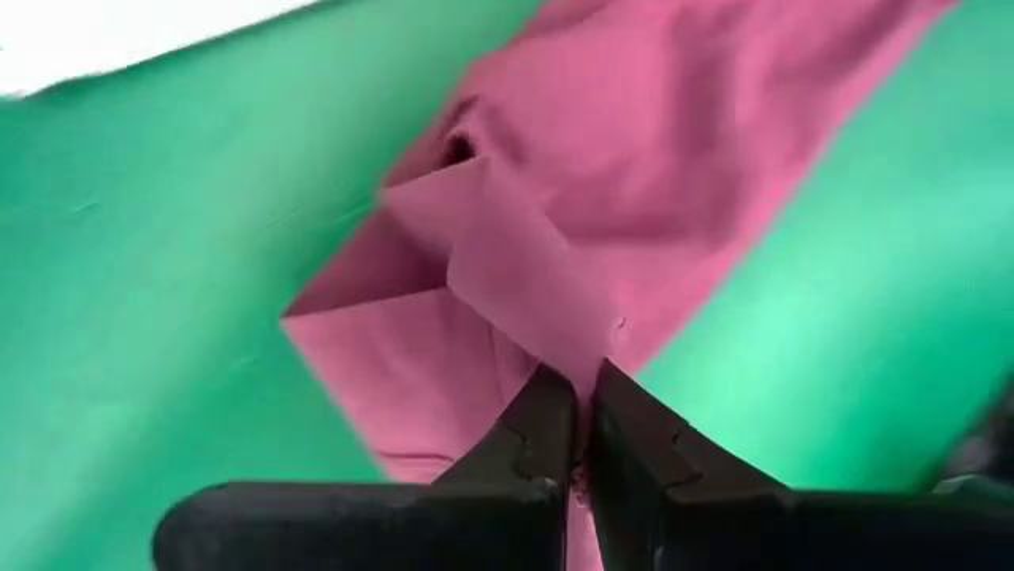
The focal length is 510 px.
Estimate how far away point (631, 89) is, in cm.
17.2
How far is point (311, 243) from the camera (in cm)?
16.2
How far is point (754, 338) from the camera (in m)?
0.214
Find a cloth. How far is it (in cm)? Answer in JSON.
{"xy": [593, 184], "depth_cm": 17.6}
